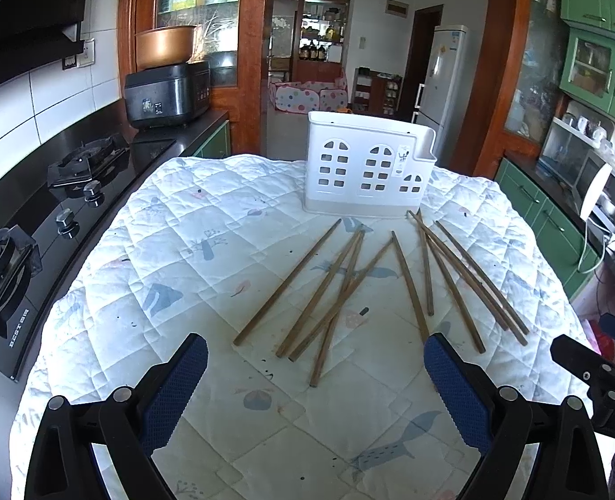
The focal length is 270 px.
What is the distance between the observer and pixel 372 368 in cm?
23.7

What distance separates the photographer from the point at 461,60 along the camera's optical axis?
1351 millimetres

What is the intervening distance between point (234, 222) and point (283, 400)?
0.260 m

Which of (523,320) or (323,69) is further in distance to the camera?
(323,69)

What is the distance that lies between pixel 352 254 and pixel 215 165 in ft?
1.147

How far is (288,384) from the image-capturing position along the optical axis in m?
0.221

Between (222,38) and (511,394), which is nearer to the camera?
(511,394)

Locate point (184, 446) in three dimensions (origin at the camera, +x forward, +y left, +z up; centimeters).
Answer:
(16.6, 10.4, -16.1)

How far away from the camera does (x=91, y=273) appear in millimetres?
290

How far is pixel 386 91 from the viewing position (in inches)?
145.35

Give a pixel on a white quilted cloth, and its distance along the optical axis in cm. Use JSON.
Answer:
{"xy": [225, 416], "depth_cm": 19.2}

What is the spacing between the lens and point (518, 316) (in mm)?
278

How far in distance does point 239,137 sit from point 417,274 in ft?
3.409

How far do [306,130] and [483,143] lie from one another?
2394 millimetres

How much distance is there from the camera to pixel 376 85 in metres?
3.669

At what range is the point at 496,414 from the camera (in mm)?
54

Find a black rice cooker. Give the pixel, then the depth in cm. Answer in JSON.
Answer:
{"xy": [167, 94], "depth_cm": 71.4}

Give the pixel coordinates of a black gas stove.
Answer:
[25,256]

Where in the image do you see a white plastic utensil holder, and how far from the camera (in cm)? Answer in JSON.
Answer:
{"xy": [369, 170], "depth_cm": 36.9}

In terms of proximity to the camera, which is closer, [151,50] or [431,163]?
[431,163]

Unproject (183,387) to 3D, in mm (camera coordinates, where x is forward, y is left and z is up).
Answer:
(83, 45, -49)
